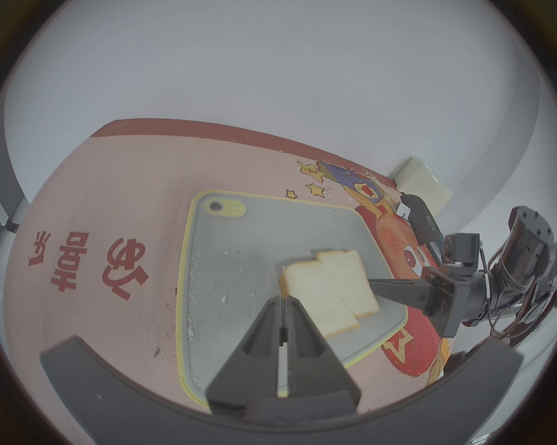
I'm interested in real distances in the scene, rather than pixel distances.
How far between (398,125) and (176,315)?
70.1 cm

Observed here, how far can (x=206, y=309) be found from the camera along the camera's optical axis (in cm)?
9.5

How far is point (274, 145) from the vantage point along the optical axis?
1.078 feet

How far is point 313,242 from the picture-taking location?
17.5 centimetres

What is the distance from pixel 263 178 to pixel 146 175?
0.538 ft

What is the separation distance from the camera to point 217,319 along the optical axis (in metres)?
0.093

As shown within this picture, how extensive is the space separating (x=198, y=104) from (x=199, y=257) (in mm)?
356

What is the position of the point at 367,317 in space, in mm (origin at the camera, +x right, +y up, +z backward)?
(94, -102, -132)

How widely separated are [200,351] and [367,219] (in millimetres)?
305

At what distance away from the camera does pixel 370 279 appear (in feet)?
0.516

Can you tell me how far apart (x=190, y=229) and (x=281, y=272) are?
9.4cm

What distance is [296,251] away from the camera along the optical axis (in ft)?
0.519

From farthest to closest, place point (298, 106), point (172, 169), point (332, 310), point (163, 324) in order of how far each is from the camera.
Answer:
1. point (298, 106)
2. point (172, 169)
3. point (332, 310)
4. point (163, 324)

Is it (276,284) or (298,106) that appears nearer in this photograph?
(276,284)

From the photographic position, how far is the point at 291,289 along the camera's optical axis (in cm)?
11.8

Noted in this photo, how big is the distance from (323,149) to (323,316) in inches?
17.97

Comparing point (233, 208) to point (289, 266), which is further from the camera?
point (233, 208)

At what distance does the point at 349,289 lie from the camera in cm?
13.7

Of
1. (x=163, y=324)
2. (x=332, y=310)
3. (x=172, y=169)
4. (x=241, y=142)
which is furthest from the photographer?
(x=241, y=142)

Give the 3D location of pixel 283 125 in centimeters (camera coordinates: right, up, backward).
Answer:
(1.0, 25.6, -35.4)

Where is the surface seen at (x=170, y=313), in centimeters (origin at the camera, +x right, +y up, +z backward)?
(-8.0, -6.6, -8.5)

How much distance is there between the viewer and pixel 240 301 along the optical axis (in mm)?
108

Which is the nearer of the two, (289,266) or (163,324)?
(163,324)
